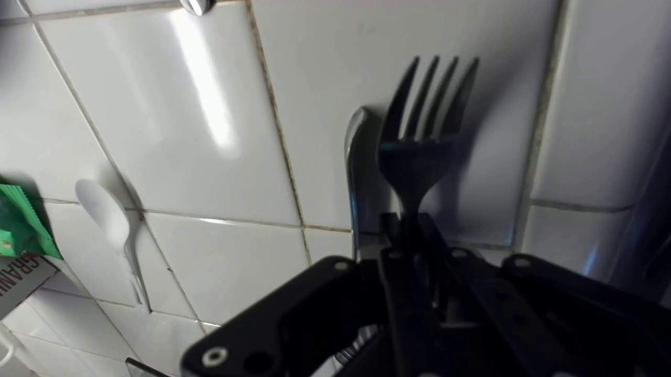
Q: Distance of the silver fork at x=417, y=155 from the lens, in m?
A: ~0.137 m
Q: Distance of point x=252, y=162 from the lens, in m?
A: ~0.184 m
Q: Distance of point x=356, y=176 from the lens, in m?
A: ~0.169 m
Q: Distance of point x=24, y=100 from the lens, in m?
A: ~0.208 m
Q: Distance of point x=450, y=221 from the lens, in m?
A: ~0.168 m
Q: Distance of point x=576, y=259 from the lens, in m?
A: ~0.161 m
